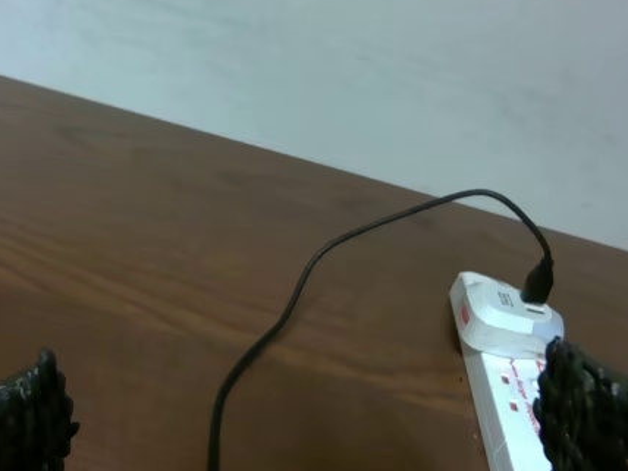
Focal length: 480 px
Prompt: Can you tell me the distance from the gripper's fingers to the black plug? In cm, please. Format: JSON
Response: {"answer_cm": 29.8}

